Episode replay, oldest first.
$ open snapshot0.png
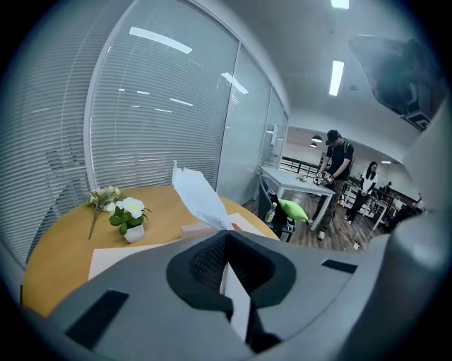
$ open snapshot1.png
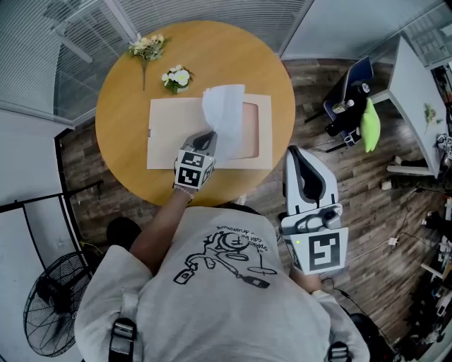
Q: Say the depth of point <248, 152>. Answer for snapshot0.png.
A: about 1.63 meters
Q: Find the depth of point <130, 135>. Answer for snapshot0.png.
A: about 0.51 meters
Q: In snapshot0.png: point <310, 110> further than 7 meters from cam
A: no
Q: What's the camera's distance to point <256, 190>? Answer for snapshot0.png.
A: about 2.43 meters
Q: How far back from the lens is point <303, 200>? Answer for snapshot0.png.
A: about 2.60 meters
